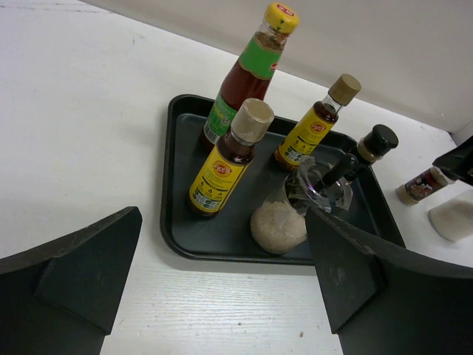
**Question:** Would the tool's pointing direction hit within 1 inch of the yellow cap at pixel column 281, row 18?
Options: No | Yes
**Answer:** No

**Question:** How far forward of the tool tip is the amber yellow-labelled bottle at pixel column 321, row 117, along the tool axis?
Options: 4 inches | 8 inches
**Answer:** 8 inches

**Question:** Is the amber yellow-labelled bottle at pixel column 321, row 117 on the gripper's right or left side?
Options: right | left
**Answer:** right

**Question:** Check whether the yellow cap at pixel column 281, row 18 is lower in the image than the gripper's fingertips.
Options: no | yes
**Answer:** no

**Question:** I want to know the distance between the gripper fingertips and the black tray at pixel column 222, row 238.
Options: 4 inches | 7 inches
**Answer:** 7 inches

